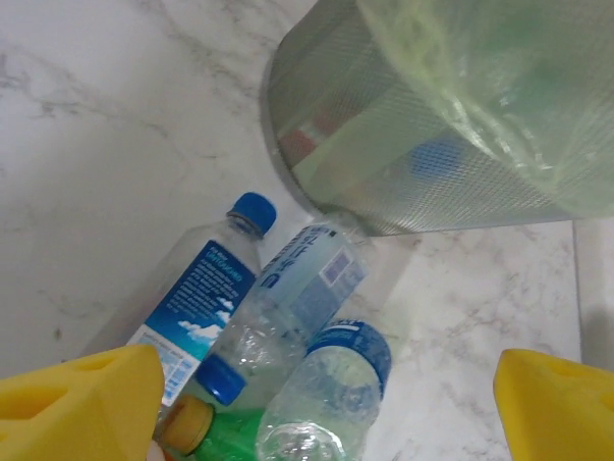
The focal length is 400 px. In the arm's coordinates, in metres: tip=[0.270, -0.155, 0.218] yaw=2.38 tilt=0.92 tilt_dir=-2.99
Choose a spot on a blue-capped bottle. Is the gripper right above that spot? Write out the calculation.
Blue-capped bottle: pixel (181, 308)
Where the gripper would land: (150, 333)
Error right in the picture: about 0.016 m
Error up in the picture: about 0.014 m
Picture right, in the arm's axes = (cos(yaw), sin(yaw)) = (cos(2.38), sin(2.38)) = (-0.724, 0.690)
Picture up, in the arm's axes = (-sin(yaw), cos(yaw)) = (-0.690, -0.724)
Move = error right * picture right + error up * picture up = 0.016 * (-0.724, 0.690) + 0.014 * (-0.690, -0.724) = (-0.021, 0.001) m
New position = tip + move = (0.270, -0.155) + (-0.021, 0.001) = (0.249, -0.154) m
Distance to move = sqrt((-0.021)^2 + 0.001^2) = 0.021 m
Lined up (within 0.02 m)? 0.021 >= 0.02, so no
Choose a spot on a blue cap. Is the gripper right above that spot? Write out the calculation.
Blue cap: pixel (252, 206)
Where the gripper would land: (150, 333)
Error right in the picture: about 0.064 m
Error up in the picture: about 0.085 m
Picture right, in the arm's axes = (cos(yaw), sin(yaw)) = (cos(2.38), sin(2.38)) = (-0.724, 0.690)
Picture up, in the arm's axes = (-sin(yaw), cos(yaw)) = (-0.690, -0.724)
Move = error right * picture right + error up * picture up = 0.064 * (-0.724, 0.690) + 0.085 * (-0.690, -0.724) = (-0.105, -0.017) m
New position = tip + move = (0.270, -0.155) + (-0.105, -0.017) = (0.165, -0.172) m
Distance to move = sqrt((-0.105)^2 + (-0.017)^2) = 0.106 m
Lined up (within 0.02 m)? 0.106 >= 0.02, so no
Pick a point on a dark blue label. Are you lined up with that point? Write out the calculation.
Dark blue label: pixel (356, 336)
Where the gripper would land: (150, 333)
Error right in the picture: about 0.141 m
Error up in the picture: about -0.004 m
Picture right, in the arm's axes = (cos(yaw), sin(yaw)) = (cos(2.38), sin(2.38)) = (-0.724, 0.690)
Picture up, in the arm's axes = (-sin(yaw), cos(yaw)) = (-0.690, -0.724)
Move = error right * picture right + error up * picture up = 0.141 * (-0.724, 0.690) + (-0.004) * (-0.690, -0.724) = (-0.099, 0.100) m
New position = tip + move = (0.270, -0.155) + (-0.099, 0.100) = (0.171, -0.055) m
Distance to move = sqrt((-0.099)^2 + 0.100^2) = 0.141 m
Lined up (within 0.02 m)? 0.141 >= 0.02, so no
